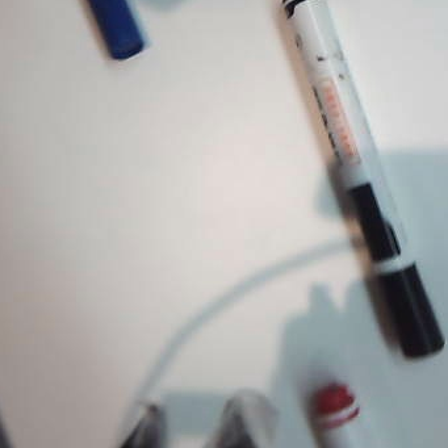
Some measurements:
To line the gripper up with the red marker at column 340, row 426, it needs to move 4.0 centimetres to the right.
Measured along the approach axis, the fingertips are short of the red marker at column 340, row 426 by 7.8 centimetres.
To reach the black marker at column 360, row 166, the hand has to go right.
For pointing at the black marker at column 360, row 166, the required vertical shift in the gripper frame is down.
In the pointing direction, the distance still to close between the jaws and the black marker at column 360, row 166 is 13.5 centimetres.
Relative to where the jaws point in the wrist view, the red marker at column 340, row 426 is 11.2 centimetres down.
